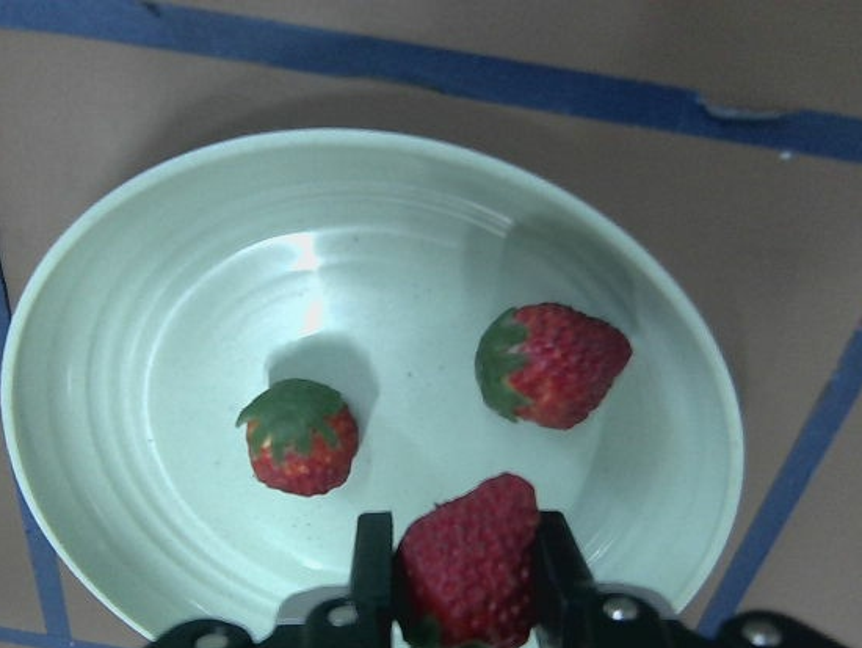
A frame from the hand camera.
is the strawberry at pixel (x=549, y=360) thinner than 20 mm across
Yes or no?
no
